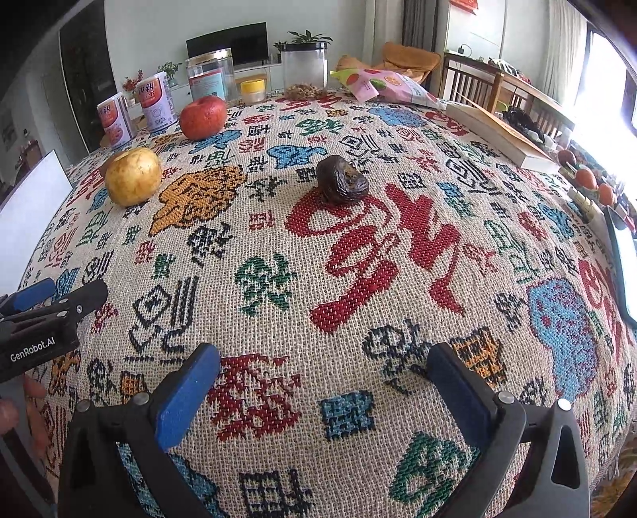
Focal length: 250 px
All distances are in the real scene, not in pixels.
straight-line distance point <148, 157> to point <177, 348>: 17.8 cm
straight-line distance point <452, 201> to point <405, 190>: 4.1 cm
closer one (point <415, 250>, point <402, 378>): point <402, 378>
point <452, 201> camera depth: 17.8 cm
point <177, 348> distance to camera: 10.8 cm
